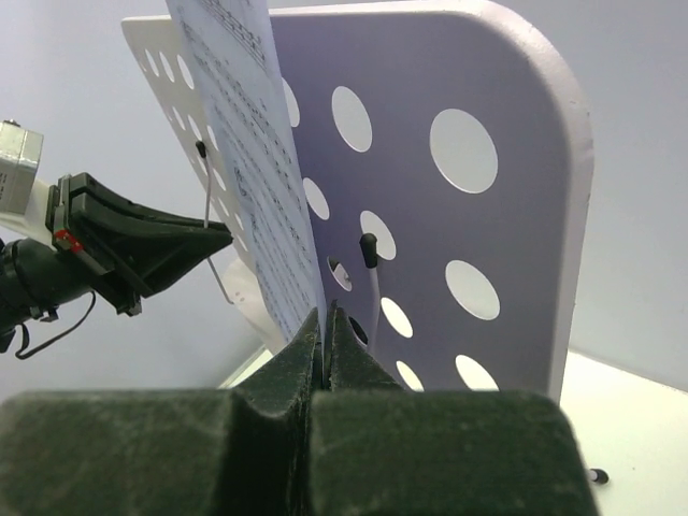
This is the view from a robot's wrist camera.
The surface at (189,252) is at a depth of 35.9 cm.
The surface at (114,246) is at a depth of 31.4 cm.
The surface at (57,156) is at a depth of 70.0 cm.
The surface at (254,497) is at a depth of 4.7 cm.
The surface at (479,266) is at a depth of 12.1 cm.
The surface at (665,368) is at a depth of 69.6 cm.
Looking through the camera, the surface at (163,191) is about 84.2 cm away.
